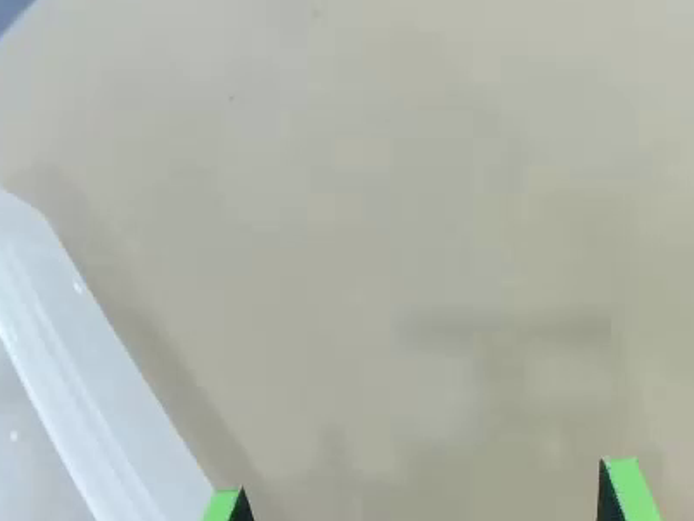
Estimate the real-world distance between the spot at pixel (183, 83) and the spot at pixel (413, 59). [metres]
0.107
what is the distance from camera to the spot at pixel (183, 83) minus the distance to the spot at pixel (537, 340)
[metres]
0.038
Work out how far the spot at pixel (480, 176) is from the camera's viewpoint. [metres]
0.262
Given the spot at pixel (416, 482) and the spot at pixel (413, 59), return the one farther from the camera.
spot at pixel (413, 59)
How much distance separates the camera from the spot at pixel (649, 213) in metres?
0.255
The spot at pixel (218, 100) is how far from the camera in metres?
0.278
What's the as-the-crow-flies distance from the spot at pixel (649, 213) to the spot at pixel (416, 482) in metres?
0.154
